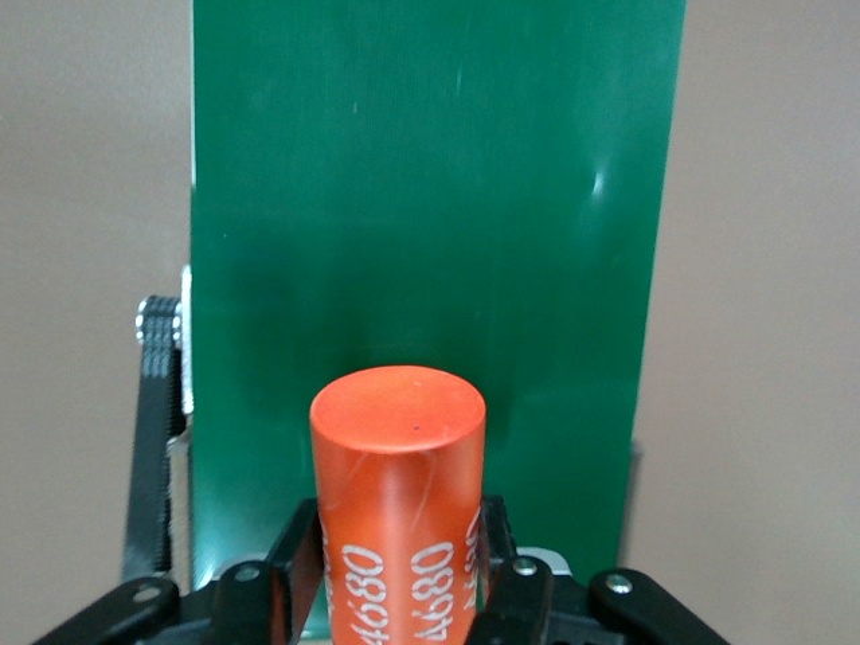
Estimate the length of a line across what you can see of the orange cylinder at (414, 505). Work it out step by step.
True size ~ 4.1 cm
Edges: (320, 505), (479, 505)
Size in the image = 479 - 320 = 159 px
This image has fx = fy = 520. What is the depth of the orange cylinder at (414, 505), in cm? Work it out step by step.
Depth = focal length * true size / size in the image = 520 * 4.1 / 159 = 13.4 cm
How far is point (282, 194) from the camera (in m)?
0.16
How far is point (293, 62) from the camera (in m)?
0.15
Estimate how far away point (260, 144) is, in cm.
15.4
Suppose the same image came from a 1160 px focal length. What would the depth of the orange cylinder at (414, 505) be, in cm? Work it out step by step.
Depth = focal length * true size / size in the image = 1160 * 4.1 / 159 = 29.9 cm
